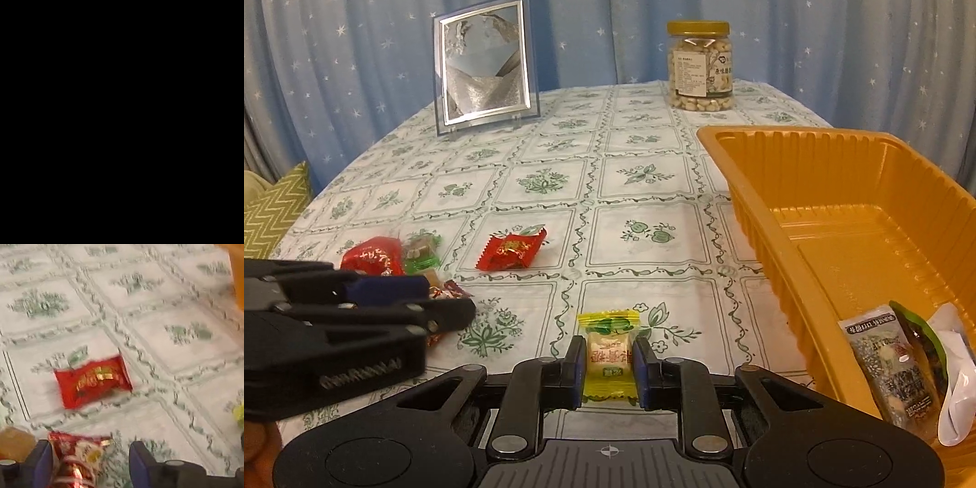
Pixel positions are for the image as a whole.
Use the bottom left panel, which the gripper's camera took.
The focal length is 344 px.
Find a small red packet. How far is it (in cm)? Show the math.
Pixel: (93, 379)
Edge pixels: (58, 392), (127, 372)
Size in pixels = sqrt((127 - 58)^2 + (392 - 372)^2) = 72 px
True size: about 4.4 cm
Depth = focal length * true size / size in pixels = 344 * 4.4 / 72 = 21.0 cm
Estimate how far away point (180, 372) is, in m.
0.234
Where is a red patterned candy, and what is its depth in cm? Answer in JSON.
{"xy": [78, 468], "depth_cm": 16.0}
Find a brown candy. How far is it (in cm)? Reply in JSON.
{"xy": [11, 444], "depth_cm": 17.3}
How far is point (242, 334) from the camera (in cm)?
26.8
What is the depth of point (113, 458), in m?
0.183
